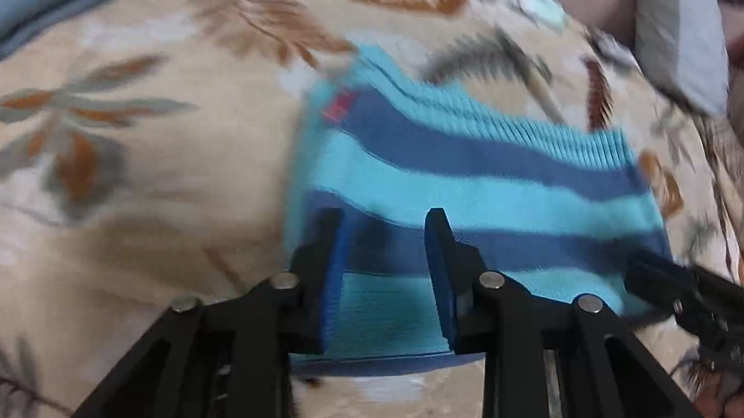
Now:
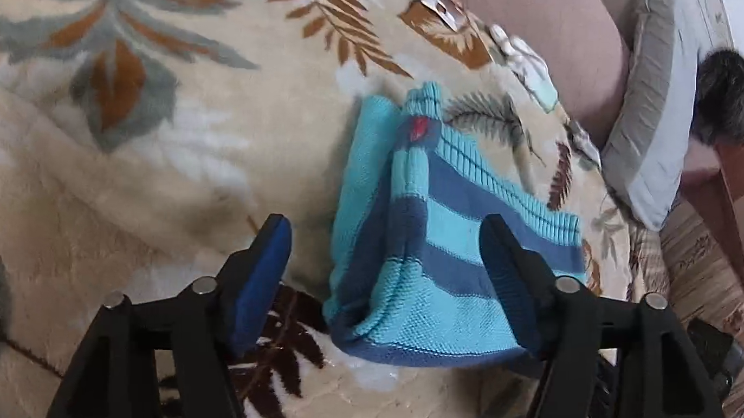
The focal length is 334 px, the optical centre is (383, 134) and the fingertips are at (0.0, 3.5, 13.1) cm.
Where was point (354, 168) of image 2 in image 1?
[303, 168]
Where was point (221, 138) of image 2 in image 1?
[169, 182]
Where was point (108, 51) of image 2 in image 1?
[67, 144]
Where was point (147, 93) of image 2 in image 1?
[100, 166]
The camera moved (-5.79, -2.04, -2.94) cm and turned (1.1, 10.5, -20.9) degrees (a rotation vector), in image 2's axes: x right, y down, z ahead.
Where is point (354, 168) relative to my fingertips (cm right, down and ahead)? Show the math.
Same point in image 1: (303, 168)
Lens distortion: small
Without the rotation = (303, 168) rotated by (-1.1, -10.5, 20.9) degrees = (227, 132)
Disparity in x = 227 - 354 = -127 px
Pixels from centre = 227 - 383 = -156 px
Depth = (focal length * move right - pixels from centre * move ahead) / disparity = (334 * (-5.79) - (-156) * (-2.94)) / (-127) = (-1933.86 - 458.64) / (-127) = -2392.5 / (-127) = 18.8 cm
Right of the camera = (x - centre x) * depth / focal length = (354 - 383) * 18.8 / 334 = -1.6 cm
Down from the camera = (y - centre y) * depth / focal length = (168 - 134) * 18.8 / 334 = 1.9 cm
From the fingertips = (right, down, depth) - fingertips = (-1.6, 1.9, 18.8) - (0.0, 3.5, 13.1) = (-1.6, -1.6, 5.7) cm
Between the fingers? no
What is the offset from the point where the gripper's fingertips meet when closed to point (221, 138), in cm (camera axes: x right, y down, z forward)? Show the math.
Same point in image 1: (169, 182)
Lens distortion: too large to triangulate
Depth by eye: about 15.4 cm
Right of the camera: about -8.1 cm
Down from the camera: about 0.2 cm
From the fingertips = (right, down, depth) - fingertips = (-8.1, 0.2, 15.4) - (0.0, 3.5, 13.1) = (-8.1, -3.3, 2.3) cm
Between the fingers? no
